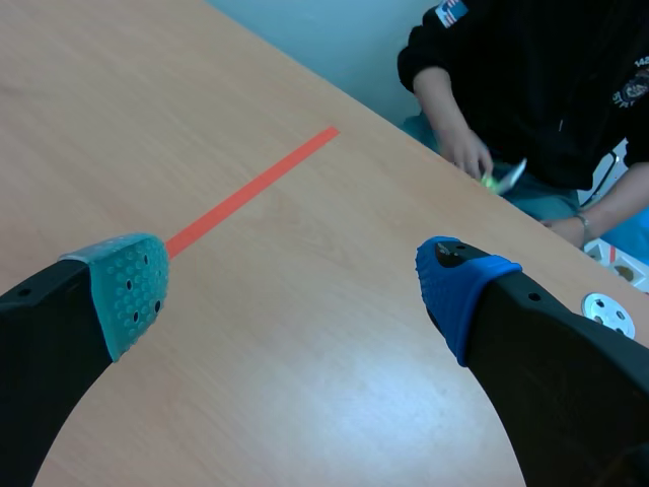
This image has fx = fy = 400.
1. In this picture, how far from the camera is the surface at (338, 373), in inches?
Approx. 15.5 inches
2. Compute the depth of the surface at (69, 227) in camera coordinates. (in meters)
Approx. 0.406 meters
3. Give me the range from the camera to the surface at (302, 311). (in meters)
Approx. 0.422 meters
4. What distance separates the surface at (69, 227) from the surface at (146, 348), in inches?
Approx. 6.2 inches
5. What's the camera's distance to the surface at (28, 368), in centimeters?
Approx. 8.0 centimeters
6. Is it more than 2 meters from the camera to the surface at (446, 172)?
No
